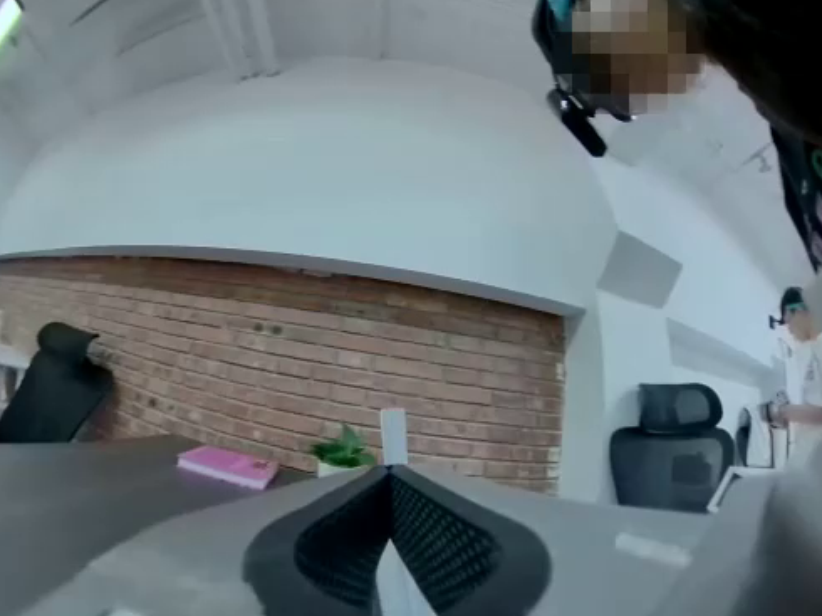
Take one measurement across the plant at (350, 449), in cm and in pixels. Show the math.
True span ≈ 10.2 cm
Edge pixels: (328, 464), (363, 441)
Span in pixels = sqrt((363 - 328)^2 + (464 - 441)^2) = 42 px
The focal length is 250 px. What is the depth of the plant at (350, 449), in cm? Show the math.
Depth = focal length * true span / span in pixels = 250 * 10.2 / 42 = 60.7 cm
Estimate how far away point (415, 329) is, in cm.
86.1
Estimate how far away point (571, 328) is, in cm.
83.2
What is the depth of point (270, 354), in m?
0.82
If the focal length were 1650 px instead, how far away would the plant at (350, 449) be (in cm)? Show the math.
Depth = focal length * true span / span in pixels = 1650 * 10.2 / 42 = 400.7 cm
